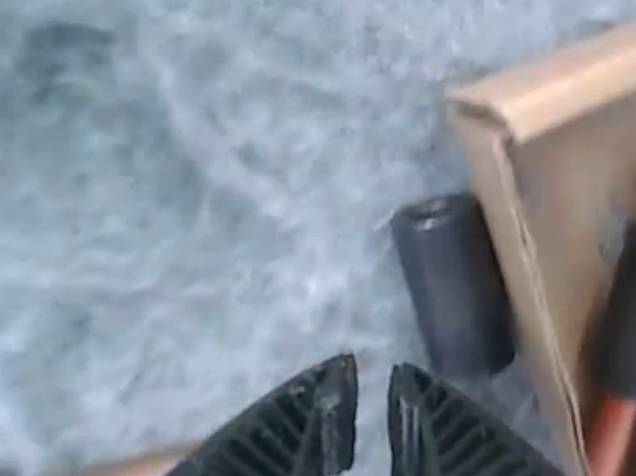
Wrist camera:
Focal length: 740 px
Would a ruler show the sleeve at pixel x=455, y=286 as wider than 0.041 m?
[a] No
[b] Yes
a
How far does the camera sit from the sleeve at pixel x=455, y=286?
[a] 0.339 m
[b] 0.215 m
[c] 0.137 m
c
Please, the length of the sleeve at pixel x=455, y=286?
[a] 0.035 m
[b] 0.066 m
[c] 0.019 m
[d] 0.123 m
a
